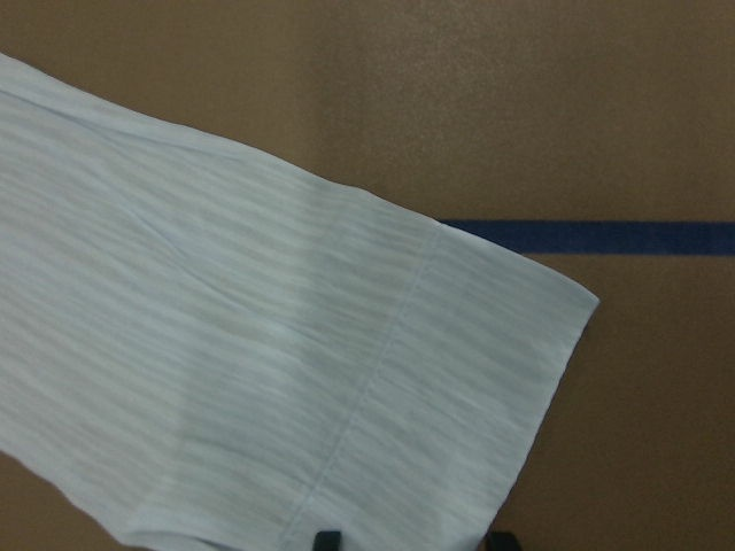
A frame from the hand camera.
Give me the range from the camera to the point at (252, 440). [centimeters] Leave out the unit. 16.5
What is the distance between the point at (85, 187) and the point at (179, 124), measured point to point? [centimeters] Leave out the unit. 3.8
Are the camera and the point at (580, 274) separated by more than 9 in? no
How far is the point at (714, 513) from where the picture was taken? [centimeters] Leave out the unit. 14.8
